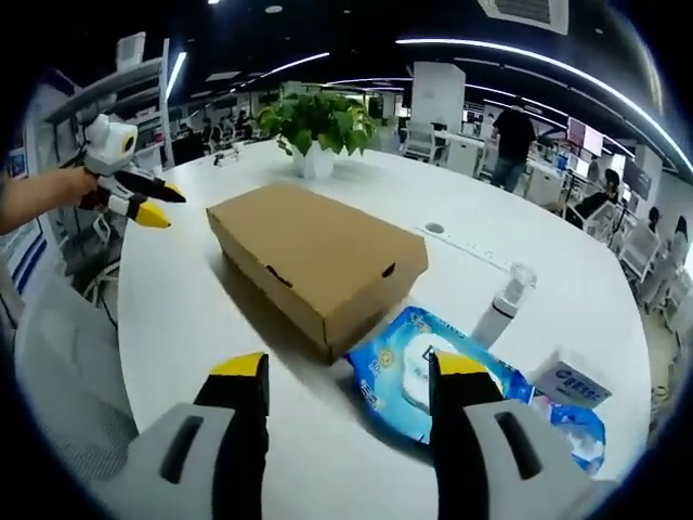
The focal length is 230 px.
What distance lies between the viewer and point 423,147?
2.905 metres

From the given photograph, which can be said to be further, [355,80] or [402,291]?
[355,80]

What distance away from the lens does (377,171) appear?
0.789 m

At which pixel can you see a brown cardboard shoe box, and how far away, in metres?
(314,257), 0.219 metres

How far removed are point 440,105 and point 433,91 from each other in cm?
39.9

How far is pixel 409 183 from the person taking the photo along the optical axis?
695 mm

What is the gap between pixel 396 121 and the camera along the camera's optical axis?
4.993m

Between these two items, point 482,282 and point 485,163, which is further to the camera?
point 485,163

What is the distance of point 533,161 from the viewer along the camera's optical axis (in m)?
2.017

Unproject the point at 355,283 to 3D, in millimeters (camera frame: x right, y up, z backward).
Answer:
(7, -23, -191)

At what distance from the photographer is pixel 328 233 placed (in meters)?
0.255

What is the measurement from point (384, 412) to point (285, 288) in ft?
0.442

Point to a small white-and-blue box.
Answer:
[571,384]

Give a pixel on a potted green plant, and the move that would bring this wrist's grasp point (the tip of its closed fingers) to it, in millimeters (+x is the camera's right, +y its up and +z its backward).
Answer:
(316,129), offset (-99, 417, -450)

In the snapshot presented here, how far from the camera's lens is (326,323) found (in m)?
0.168

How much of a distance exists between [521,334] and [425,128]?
10.839ft

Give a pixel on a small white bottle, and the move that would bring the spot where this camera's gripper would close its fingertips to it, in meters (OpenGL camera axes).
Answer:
(506, 300), offset (0.133, 0.015, -0.041)

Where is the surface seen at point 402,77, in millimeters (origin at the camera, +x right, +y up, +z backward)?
(1415, 4604, -4430)

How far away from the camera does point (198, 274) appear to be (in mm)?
323

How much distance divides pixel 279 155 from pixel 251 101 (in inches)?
240.52
